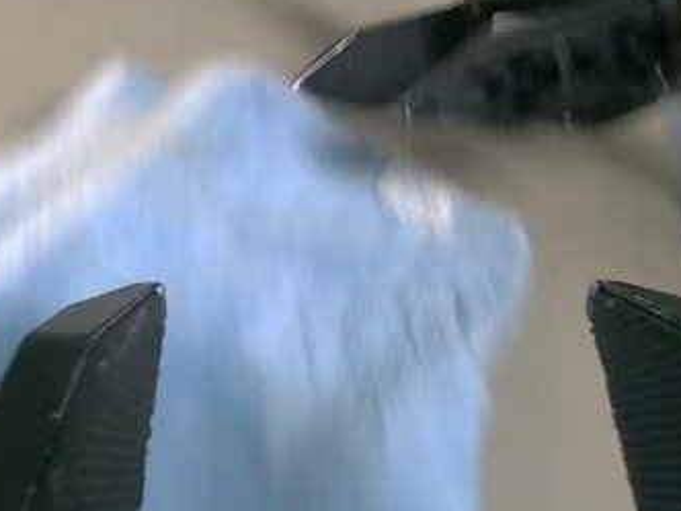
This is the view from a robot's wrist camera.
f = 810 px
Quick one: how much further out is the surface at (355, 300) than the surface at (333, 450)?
0.035m

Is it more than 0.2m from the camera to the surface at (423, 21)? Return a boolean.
True

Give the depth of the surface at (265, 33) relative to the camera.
0.320m

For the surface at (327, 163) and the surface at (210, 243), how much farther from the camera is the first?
0.052m

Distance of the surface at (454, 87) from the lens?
0.234m

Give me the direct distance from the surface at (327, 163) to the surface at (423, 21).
0.055m

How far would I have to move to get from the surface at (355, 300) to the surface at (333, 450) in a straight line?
0.046m

